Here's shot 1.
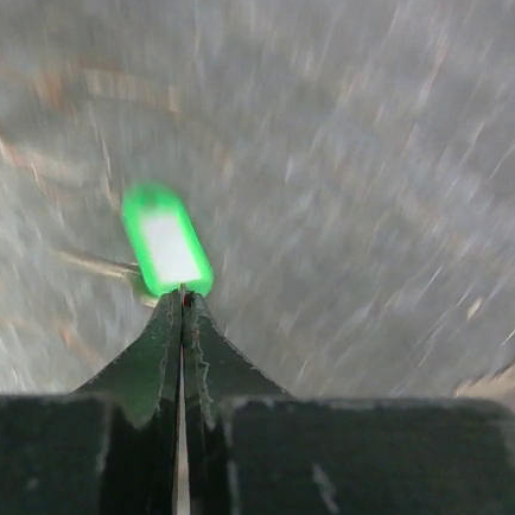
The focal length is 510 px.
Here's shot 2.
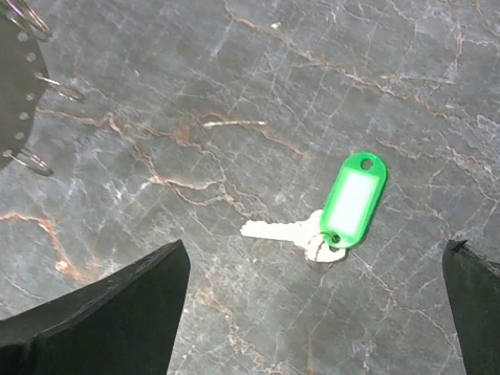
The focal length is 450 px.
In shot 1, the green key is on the left.
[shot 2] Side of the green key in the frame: right.
